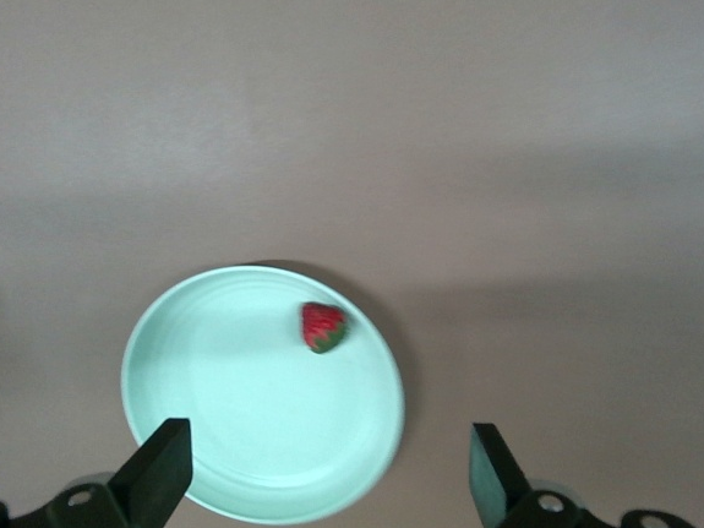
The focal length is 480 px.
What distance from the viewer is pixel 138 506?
0.383 ft

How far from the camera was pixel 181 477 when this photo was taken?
143 millimetres

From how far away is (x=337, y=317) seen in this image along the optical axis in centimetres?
31.7

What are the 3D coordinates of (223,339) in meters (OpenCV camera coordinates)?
(-0.094, 0.056, 0.348)

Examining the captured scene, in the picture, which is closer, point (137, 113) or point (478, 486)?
point (478, 486)

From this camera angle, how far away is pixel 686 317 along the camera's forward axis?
313 mm

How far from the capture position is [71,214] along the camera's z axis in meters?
0.34

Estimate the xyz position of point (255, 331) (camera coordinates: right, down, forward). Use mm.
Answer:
(-70, 49, 344)

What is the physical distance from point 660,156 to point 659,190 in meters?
0.02

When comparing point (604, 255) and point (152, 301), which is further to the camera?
point (152, 301)

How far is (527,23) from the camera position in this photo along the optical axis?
0.936ft

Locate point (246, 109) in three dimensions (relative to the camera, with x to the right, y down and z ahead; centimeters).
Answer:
(-6.9, -10.2, 31.4)

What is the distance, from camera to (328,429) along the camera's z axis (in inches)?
13.85

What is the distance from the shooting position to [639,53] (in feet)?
0.93

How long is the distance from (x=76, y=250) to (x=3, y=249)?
2.28 inches

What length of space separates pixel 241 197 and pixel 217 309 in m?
0.08

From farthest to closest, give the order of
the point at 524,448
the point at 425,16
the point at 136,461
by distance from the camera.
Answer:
the point at 524,448 → the point at 425,16 → the point at 136,461

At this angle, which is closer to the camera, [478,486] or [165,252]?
[478,486]

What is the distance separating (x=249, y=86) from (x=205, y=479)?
0.29 m

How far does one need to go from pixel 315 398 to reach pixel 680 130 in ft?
0.98

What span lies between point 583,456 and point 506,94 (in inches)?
10.32

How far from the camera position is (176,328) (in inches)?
13.59

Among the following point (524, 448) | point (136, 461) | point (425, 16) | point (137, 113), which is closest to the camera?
point (136, 461)
